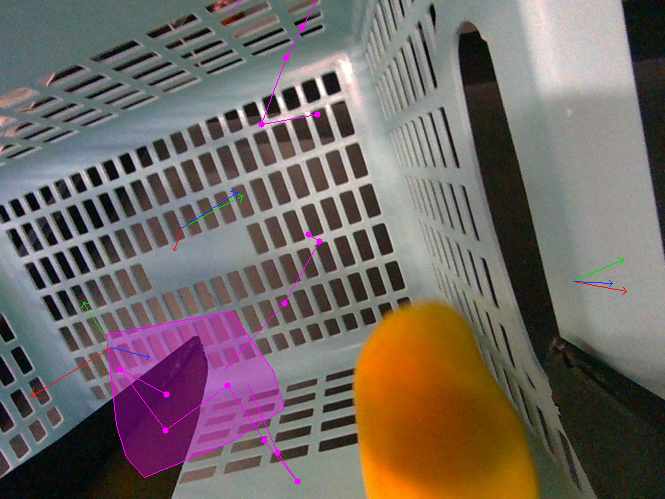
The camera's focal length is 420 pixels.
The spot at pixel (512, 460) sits 15 cm from the camera.
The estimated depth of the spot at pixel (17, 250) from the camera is 31 cm.
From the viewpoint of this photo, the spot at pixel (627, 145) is 8 cm away.
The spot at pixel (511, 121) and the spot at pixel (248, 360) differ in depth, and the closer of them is the spot at pixel (511, 121).
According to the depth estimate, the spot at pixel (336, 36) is 23 cm from the camera.
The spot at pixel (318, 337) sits 30 cm from the camera.
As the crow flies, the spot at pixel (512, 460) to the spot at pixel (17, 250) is 35 cm.
